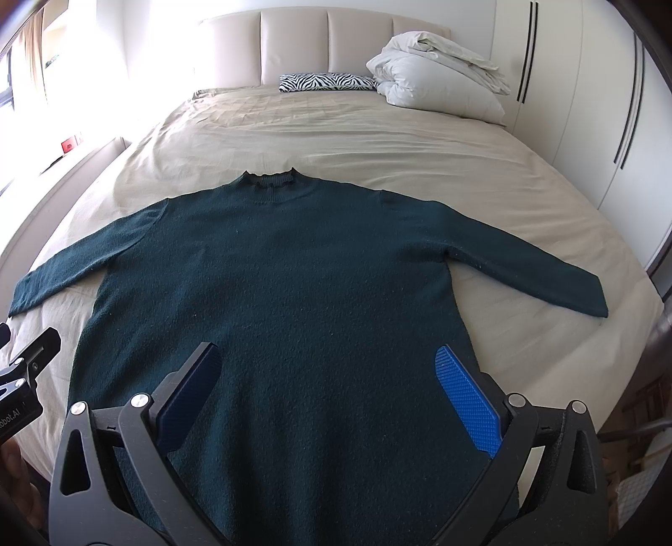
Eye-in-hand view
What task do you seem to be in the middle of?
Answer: Handling or folding clothing
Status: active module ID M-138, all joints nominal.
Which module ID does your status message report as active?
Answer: M-138
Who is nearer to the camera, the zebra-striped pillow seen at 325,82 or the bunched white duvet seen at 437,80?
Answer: bunched white duvet
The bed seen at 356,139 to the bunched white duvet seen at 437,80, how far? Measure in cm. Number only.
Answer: 67.7
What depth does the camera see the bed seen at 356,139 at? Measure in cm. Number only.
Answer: 64.1
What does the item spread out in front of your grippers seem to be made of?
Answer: Knitted fabric
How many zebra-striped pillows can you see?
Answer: One
